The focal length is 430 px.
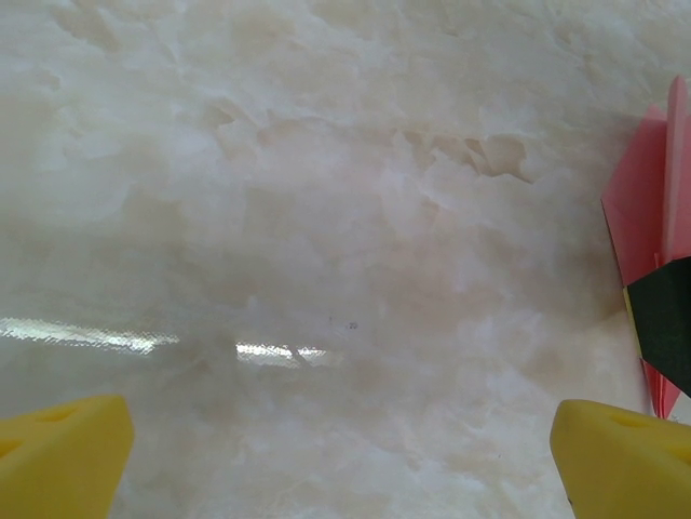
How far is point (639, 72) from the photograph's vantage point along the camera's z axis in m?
0.287

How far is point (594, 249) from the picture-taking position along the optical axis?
242 millimetres

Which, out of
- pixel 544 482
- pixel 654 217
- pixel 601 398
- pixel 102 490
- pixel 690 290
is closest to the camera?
pixel 102 490

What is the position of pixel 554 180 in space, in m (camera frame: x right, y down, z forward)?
(0.124, -0.048, 0.243)

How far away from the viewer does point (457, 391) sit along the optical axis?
199mm

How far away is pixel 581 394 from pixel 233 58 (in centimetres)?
24.2

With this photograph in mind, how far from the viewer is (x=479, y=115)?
23.6cm

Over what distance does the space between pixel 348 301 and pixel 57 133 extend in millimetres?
138

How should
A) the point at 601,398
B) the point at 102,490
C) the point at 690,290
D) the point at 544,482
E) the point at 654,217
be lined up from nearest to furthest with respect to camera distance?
the point at 102,490 → the point at 690,290 → the point at 544,482 → the point at 601,398 → the point at 654,217

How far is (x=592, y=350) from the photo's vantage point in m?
0.228

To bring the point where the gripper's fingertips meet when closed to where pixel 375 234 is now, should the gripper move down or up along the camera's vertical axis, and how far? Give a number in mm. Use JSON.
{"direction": "up", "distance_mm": 48}

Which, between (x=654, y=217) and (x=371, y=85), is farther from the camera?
(x=654, y=217)

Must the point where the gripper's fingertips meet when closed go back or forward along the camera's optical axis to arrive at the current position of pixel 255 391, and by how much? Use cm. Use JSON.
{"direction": "forward", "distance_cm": 7.8}

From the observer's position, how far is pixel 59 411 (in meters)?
0.082

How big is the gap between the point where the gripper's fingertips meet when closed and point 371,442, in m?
0.099

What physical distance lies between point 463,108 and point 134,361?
0.204 m

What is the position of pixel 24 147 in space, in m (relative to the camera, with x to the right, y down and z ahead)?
(-0.123, -0.045, 0.164)

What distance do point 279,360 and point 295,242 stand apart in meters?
0.051

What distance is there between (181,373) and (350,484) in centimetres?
8.3

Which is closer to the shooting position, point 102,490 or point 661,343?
point 102,490

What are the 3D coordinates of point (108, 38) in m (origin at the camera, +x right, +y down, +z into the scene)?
(-0.100, -0.097, 0.182)

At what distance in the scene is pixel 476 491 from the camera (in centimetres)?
19.2

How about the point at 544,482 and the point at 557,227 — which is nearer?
the point at 544,482

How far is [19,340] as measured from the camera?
151 mm

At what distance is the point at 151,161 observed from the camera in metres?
0.178

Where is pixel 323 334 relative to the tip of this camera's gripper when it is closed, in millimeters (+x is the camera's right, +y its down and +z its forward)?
(-7, -3, 92)

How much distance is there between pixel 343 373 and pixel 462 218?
0.327ft
